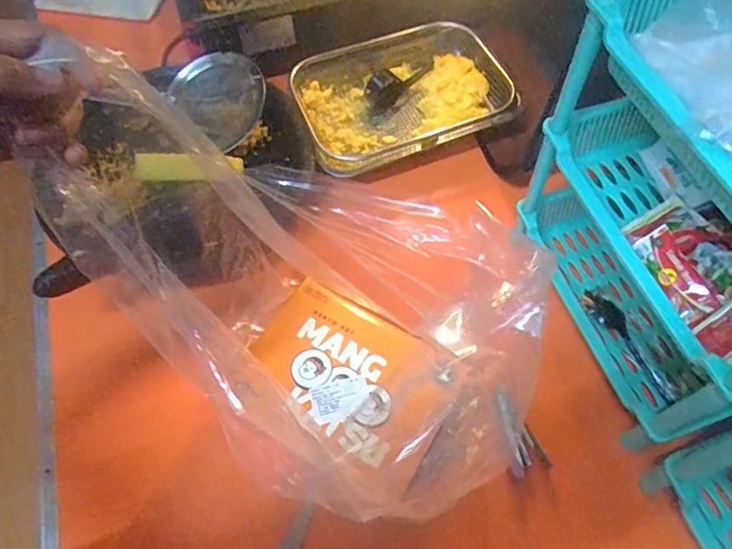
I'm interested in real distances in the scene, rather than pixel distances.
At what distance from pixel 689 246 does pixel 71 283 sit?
1.947 feet

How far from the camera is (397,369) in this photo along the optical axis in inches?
21.69

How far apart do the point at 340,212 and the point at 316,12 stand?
0.561 meters

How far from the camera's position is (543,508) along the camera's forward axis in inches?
21.07

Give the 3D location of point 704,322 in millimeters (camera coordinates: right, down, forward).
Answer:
(289, 41, 440)

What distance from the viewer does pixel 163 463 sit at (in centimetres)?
55.9

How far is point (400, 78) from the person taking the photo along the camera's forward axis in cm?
80.0

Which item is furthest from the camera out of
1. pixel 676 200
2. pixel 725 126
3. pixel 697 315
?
pixel 676 200

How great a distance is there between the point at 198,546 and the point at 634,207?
0.554m

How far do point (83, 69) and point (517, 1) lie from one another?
2.549ft

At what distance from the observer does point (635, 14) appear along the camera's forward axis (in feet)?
1.292

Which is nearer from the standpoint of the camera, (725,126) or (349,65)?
(725,126)

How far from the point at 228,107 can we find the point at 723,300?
61.9cm

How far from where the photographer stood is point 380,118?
78.9cm

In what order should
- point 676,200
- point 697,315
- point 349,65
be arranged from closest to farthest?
point 697,315
point 676,200
point 349,65

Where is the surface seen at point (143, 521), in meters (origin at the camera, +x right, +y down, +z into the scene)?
(-0.223, 0.249, 0.534)

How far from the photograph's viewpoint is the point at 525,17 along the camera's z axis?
2.832ft

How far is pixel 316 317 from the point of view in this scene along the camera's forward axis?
0.588 meters

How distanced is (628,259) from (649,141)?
0.506ft

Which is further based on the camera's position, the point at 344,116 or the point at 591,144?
the point at 344,116

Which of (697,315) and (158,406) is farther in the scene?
(158,406)

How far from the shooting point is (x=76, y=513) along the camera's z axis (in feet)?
1.794

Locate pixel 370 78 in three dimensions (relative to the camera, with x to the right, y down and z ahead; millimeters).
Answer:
(8, -298, 795)
